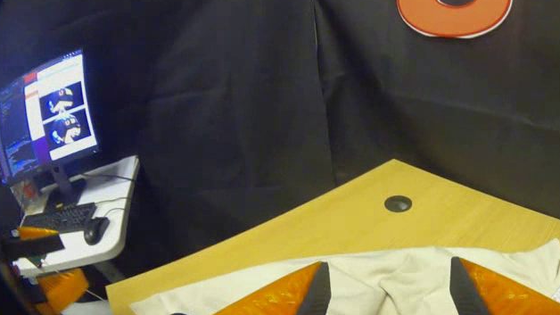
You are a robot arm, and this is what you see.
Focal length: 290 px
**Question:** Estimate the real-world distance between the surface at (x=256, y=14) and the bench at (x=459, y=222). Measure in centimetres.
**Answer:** The distance is about 78.4 centimetres.

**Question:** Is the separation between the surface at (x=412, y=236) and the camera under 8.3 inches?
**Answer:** no

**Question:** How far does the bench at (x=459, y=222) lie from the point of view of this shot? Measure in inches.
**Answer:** Depth: 16.5 inches.

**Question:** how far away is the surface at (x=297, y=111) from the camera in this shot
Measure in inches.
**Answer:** 34.8 inches.

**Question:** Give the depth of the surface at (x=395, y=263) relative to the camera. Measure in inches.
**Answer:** It's about 14.0 inches away.

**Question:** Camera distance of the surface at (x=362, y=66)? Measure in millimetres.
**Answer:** Close to 678 millimetres.

